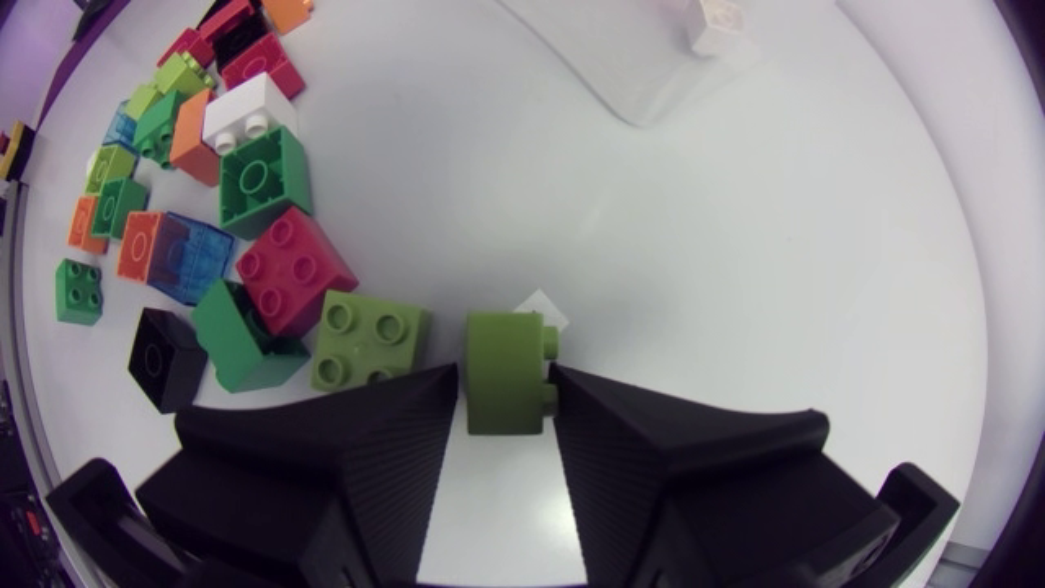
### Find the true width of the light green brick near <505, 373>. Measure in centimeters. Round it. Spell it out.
two centimetres

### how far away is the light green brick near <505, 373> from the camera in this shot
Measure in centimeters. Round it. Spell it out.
nine centimetres

